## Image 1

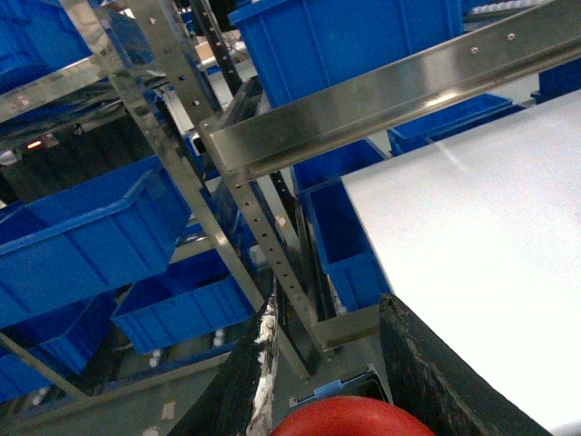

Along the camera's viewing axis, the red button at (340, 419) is 67 millimetres out.
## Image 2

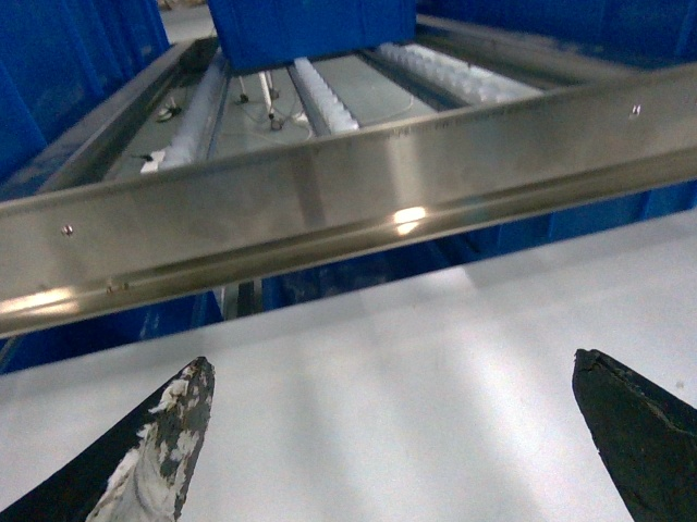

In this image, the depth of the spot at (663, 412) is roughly 76 millimetres.
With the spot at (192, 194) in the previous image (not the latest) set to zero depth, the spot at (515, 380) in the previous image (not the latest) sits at -425 millimetres.
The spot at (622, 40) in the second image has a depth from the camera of 417 millimetres.
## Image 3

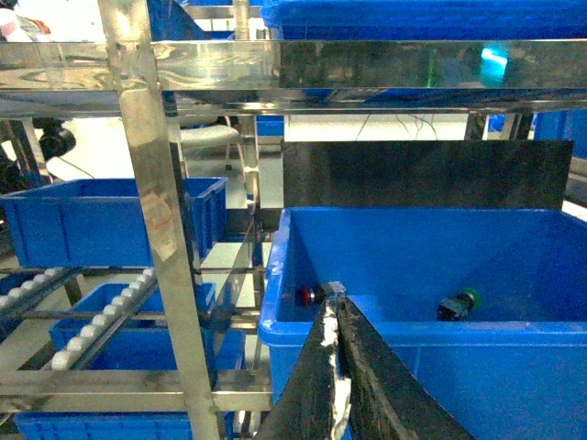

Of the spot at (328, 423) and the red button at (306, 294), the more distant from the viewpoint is the red button at (306, 294).
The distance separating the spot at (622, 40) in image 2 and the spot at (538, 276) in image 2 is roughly 239 millimetres.
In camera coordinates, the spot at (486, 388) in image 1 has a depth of 66 millimetres.
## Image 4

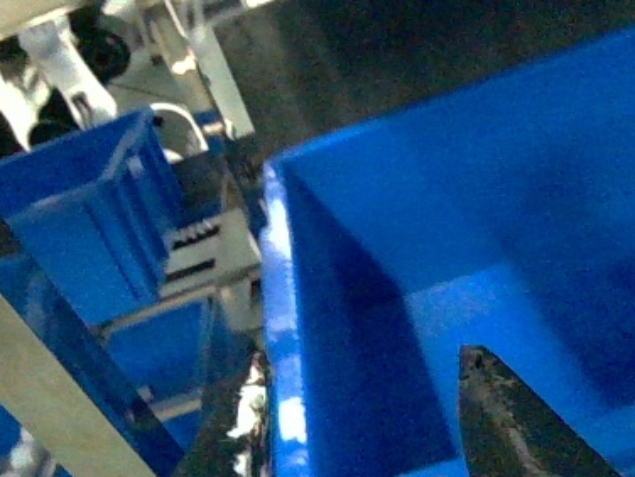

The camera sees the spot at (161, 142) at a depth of 974 millimetres.
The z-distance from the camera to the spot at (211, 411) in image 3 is 474 millimetres.
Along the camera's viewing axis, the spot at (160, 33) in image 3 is 291 millimetres out.
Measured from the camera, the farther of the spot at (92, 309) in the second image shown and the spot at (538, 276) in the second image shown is the spot at (538, 276) in the second image shown.
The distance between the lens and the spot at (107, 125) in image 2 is 411 millimetres.
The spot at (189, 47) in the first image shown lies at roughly 656 millimetres from the camera.
